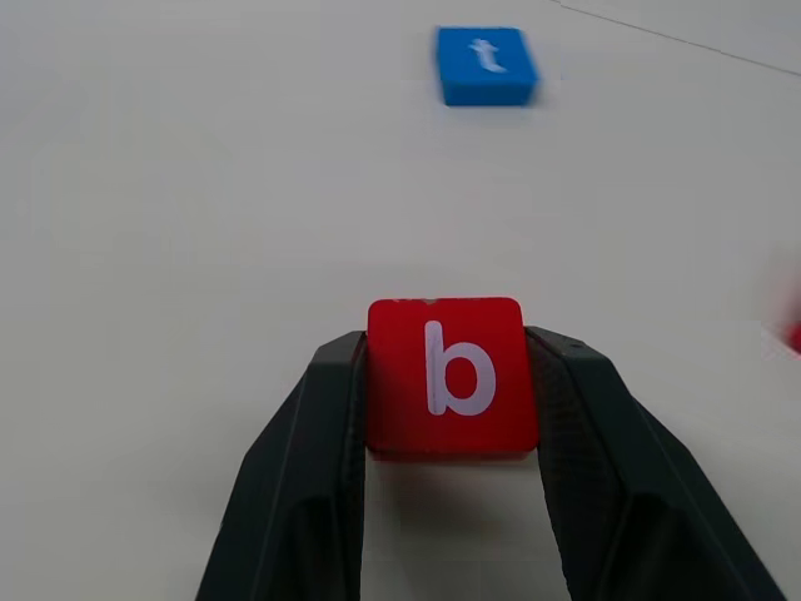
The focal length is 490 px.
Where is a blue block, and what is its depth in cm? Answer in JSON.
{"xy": [484, 63], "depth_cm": 16.7}
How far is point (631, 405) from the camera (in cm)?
6.8
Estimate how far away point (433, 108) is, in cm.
17.0
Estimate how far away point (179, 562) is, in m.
0.094
